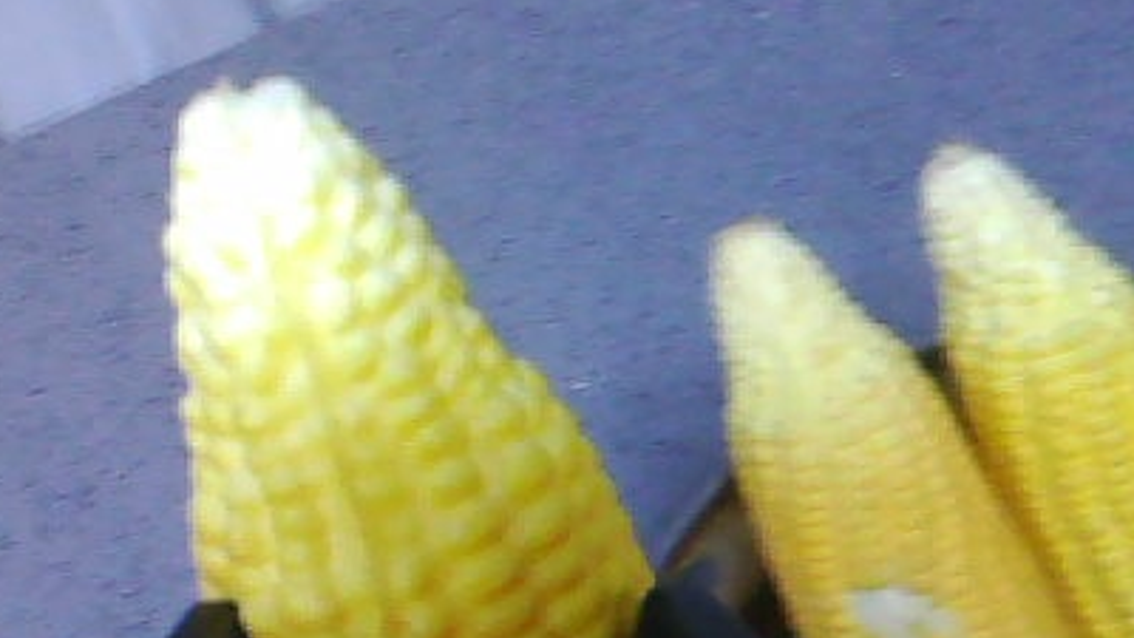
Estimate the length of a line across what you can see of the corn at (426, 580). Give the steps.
Real span ≈ 3.4 cm
Opposite edges: (236, 598), (645, 561)
Apparent span = √((645 - 236)² + (598 - 561)²) = 411 px
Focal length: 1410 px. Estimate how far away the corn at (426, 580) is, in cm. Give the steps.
Depth = focal length · real span / apparent span = 1410 · 3.4 / 411 = 11.7 cm
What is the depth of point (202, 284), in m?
0.111
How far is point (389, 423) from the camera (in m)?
0.108
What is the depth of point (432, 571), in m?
0.108
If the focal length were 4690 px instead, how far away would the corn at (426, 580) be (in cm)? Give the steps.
Depth = focal length · real span / apparent span = 4690 · 3.4 / 411 = 38.8 cm
